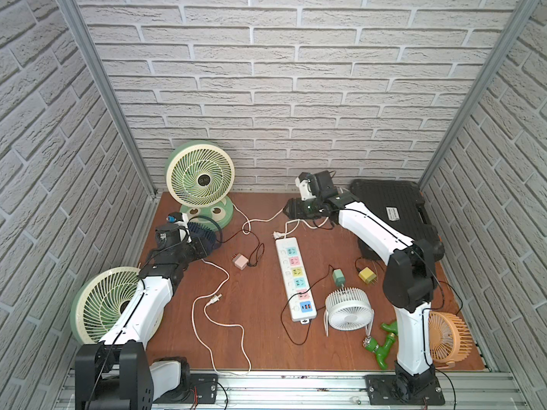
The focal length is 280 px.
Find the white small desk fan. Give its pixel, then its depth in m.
(347, 309), 0.772 m
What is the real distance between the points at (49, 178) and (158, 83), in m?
0.442
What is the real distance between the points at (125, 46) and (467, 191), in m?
1.184
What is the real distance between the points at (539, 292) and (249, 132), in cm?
97.0
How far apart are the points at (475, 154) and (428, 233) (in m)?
0.299
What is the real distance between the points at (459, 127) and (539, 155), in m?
0.332
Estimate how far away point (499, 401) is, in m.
0.740
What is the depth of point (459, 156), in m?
1.003
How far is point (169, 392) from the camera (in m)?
0.686
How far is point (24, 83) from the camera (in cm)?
61.0
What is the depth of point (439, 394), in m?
0.754
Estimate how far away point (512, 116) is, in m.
0.782
